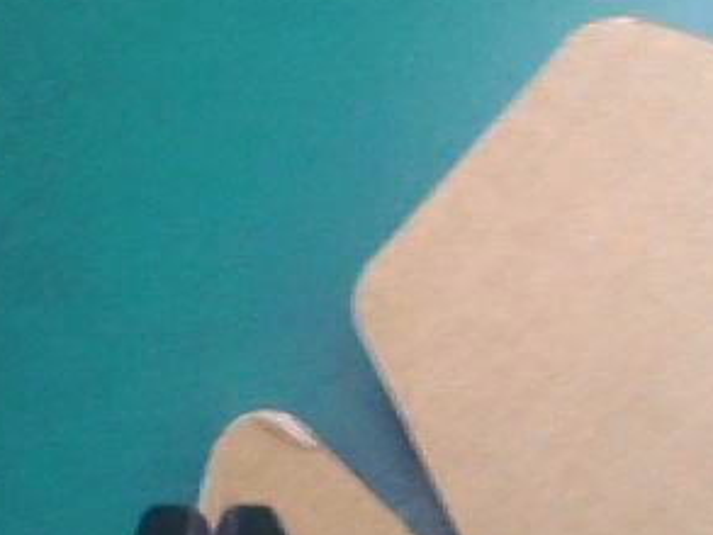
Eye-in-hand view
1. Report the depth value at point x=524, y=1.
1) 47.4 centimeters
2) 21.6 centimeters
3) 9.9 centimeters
1
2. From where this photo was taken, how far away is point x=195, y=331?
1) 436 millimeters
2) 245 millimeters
1
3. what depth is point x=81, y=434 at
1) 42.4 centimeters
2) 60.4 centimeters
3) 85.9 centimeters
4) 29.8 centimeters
1
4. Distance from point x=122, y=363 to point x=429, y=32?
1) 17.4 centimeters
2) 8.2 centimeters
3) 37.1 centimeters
1
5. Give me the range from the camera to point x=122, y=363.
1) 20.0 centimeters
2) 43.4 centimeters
2
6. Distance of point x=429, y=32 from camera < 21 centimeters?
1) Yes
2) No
2
